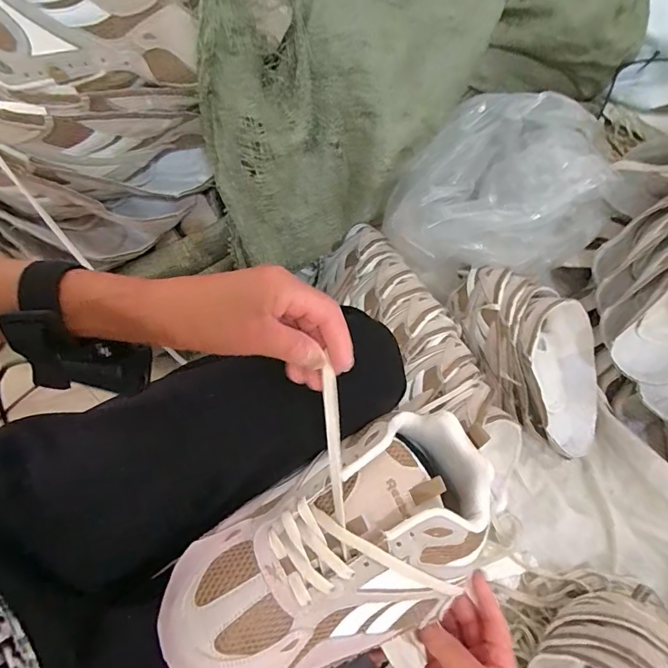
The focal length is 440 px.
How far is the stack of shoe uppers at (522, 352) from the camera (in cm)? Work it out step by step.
Edge pixels: (481, 267), (583, 456)
True span ≈ 32.9 cm
Apparent span = sqrt((583 - 481)^2 + (456 - 267)^2) = 215 px
Distance from the camera = focal length * true span / apparent span = 440 * 32.9 / 215 = 67.3 cm
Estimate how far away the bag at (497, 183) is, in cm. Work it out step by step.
Edge pixels: (385, 208), (610, 208)
True span ≈ 34.9 cm
Apparent span = 610 - 385 = 225 px
Distance from the camera = focal length * true span / apparent span = 440 * 34.9 / 225 = 68.2 cm
